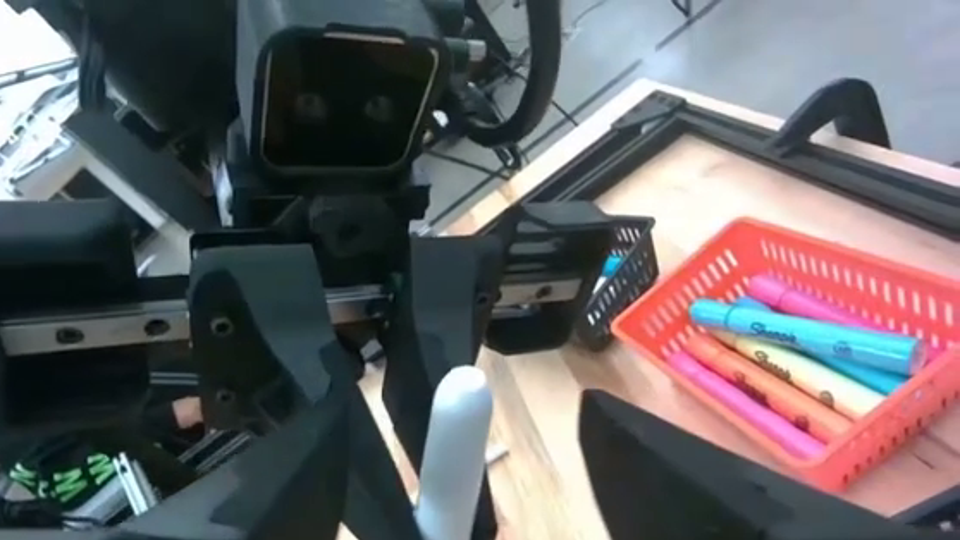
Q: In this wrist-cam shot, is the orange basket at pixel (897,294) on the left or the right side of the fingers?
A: right
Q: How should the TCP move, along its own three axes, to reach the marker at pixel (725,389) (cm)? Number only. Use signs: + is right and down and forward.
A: 16.9, 9.8, 18.7
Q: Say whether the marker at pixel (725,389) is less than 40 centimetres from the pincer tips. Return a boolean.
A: true
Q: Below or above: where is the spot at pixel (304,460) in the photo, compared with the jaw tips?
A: below
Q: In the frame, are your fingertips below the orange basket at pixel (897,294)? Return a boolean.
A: true
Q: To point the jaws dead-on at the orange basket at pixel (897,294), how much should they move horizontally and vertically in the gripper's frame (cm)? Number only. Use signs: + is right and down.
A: 23.2, 3.3
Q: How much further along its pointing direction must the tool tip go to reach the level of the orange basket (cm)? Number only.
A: 16.6
